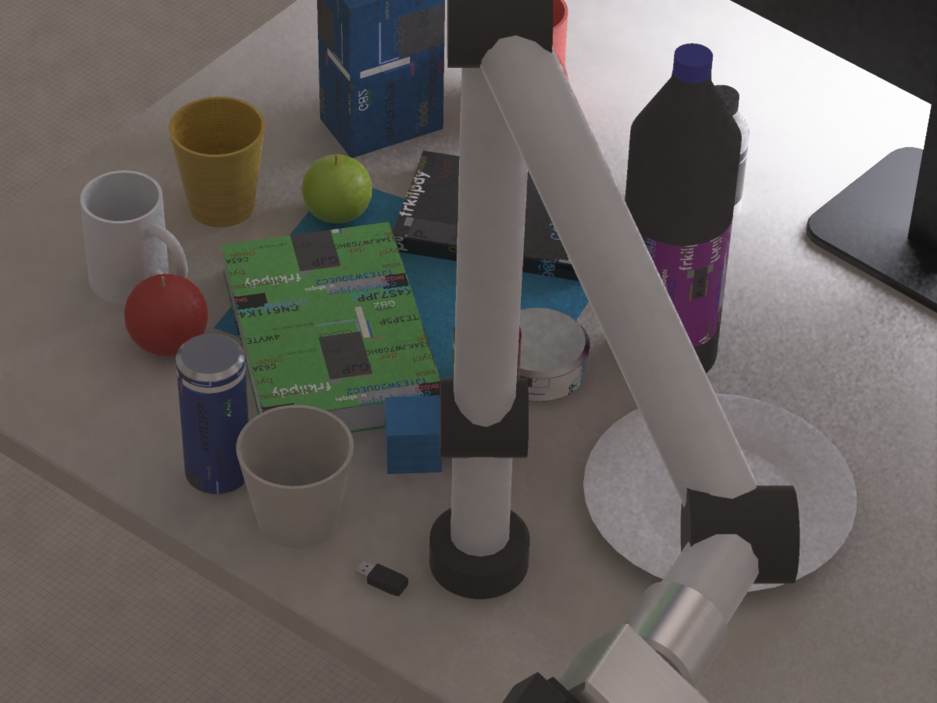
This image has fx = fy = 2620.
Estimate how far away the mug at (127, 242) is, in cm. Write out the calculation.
Physical size ~ 9.6 cm
Edges: (103, 174), (141, 280)
Apparent size = sqrt((141 - 103)**2 + (280 - 174)**2) = 113 px
Distance from the camera = focal length * physical size / apparent size = 2620 * 9.6 / 113 = 222.6 cm
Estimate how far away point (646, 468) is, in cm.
211.4
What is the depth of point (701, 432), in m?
1.552
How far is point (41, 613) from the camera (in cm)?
294.0
